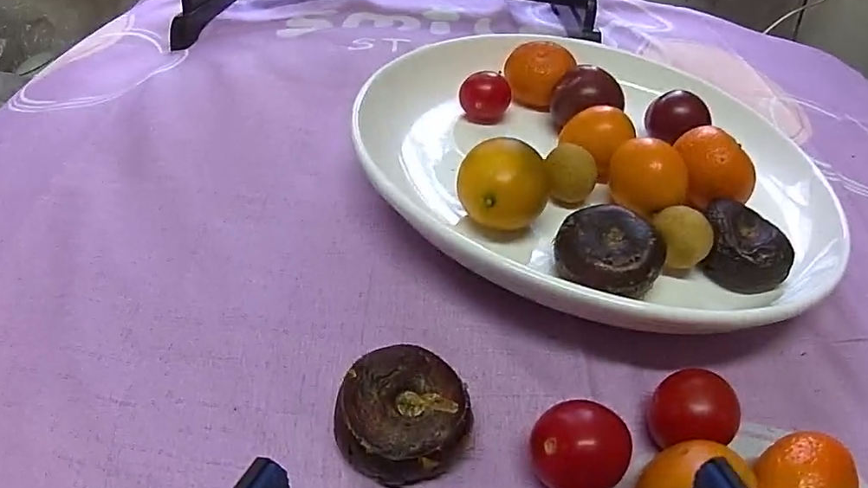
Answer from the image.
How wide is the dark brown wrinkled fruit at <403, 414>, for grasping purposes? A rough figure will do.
about 39mm
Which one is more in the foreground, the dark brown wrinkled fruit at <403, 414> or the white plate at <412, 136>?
the dark brown wrinkled fruit
